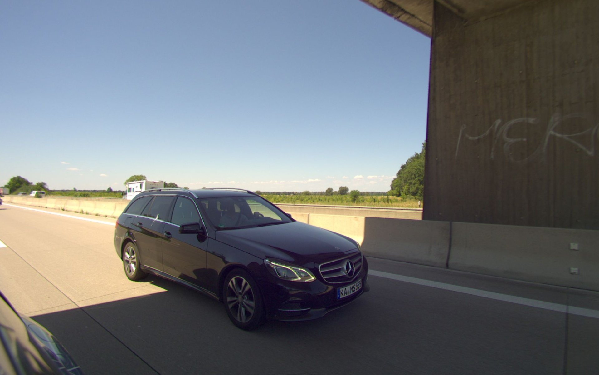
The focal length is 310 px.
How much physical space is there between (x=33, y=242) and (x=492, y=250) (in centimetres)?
1179

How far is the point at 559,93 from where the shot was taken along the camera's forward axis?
5496 mm

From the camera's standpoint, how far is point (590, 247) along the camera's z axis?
15.2ft

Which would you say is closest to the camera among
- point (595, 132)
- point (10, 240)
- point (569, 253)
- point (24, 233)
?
point (569, 253)

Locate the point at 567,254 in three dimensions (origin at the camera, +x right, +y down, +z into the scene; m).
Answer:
(4.21, 1.02, 4.82)

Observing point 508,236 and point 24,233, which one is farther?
point 24,233

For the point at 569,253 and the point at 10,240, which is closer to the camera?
the point at 569,253

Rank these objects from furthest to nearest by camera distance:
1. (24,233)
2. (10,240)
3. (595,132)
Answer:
(24,233), (10,240), (595,132)

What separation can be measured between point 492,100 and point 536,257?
9.86 ft

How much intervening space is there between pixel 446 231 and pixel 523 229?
1218mm

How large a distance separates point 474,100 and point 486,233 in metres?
2.67

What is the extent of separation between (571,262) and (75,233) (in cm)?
1372

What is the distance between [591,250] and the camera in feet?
15.2

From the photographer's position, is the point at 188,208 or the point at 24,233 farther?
the point at 24,233

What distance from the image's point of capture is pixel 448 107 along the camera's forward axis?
22.1 feet

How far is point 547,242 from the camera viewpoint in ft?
16.4

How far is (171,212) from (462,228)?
5.81 m

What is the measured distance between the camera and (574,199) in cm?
548

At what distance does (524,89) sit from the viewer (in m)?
5.83

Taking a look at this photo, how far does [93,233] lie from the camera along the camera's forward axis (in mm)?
11185

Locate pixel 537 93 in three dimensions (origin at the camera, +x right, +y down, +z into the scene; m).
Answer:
(4.48, -1.66, 5.74)

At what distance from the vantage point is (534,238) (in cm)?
510

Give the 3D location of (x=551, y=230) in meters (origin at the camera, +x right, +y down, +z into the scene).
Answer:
(4.11, 0.69, 4.97)
